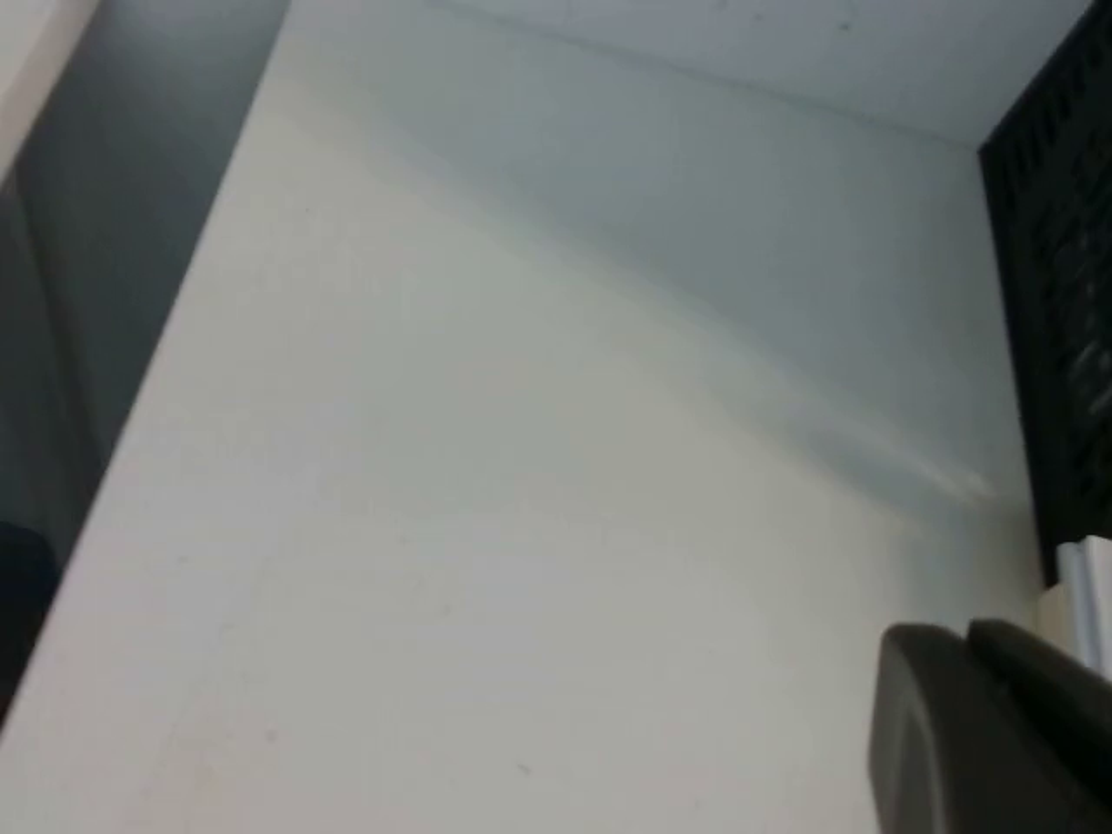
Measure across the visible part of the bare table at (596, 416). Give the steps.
Actual size ≈ 38.6 cm
Edges: (132, 416), (1017, 416)
Size in the image = 1017 - 132 = 885 px
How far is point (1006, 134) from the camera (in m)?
0.58
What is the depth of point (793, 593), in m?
0.41
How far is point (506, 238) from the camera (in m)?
0.48
